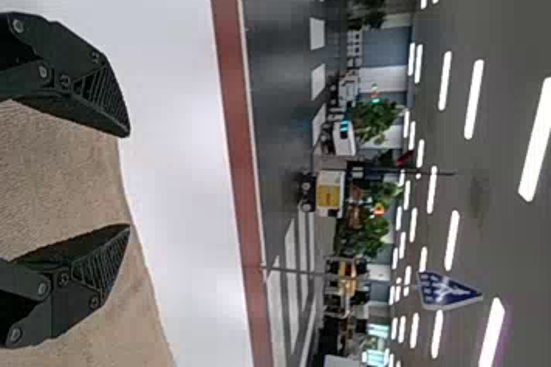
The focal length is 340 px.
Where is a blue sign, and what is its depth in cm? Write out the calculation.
Pixel: (446, 291)
Endpoints: (420, 290), (475, 290)
Apparent size = 475 − 420 = 55 px
True size ≈ 45.7 cm
Depth = focal length × true size ÷ apparent size = 340 × 45.7 ÷ 55 = 282.5 cm
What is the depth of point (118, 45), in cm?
31.3
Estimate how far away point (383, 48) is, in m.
12.588
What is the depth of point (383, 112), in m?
8.767
